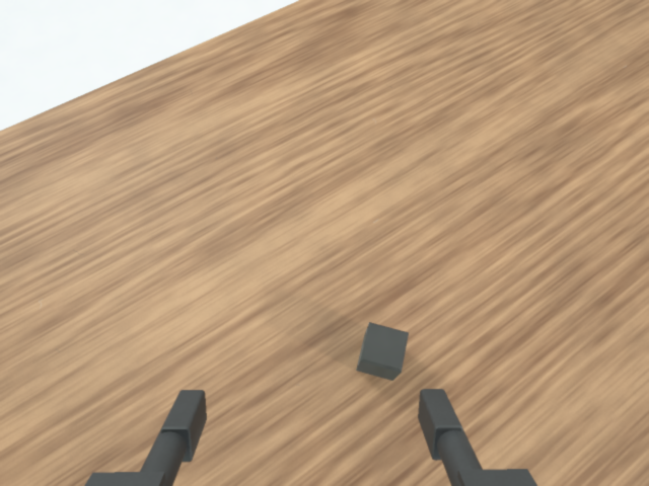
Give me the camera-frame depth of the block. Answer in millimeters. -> 248 mm
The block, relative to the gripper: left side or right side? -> right
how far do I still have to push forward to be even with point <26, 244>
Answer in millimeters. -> 160 mm
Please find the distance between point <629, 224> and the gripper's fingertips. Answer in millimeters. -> 288 mm
